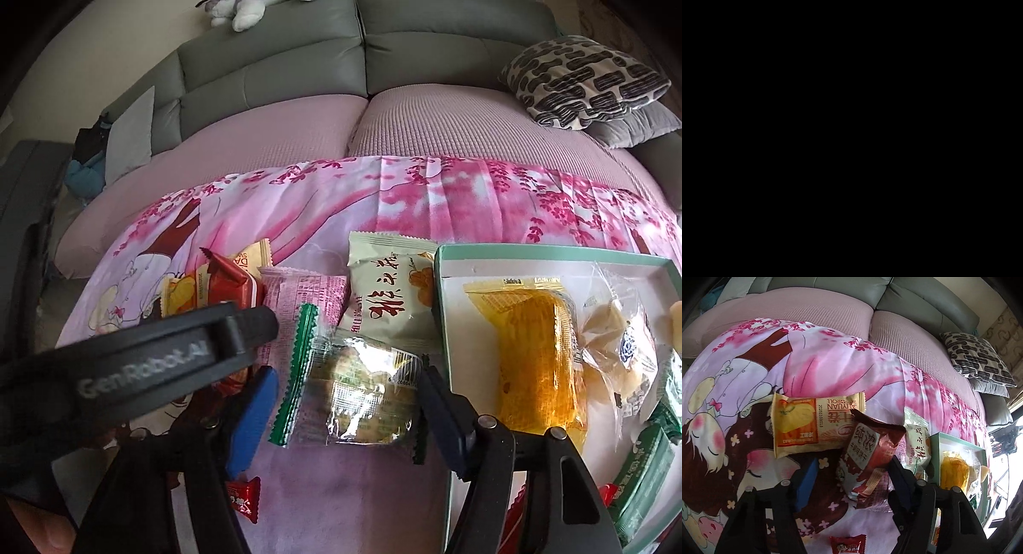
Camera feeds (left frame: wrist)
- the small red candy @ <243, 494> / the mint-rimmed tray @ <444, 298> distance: 0.15m
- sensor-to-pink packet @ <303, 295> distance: 0.14m
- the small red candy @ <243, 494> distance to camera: 0.10m
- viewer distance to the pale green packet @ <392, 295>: 0.15m
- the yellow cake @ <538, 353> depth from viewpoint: 0.09m
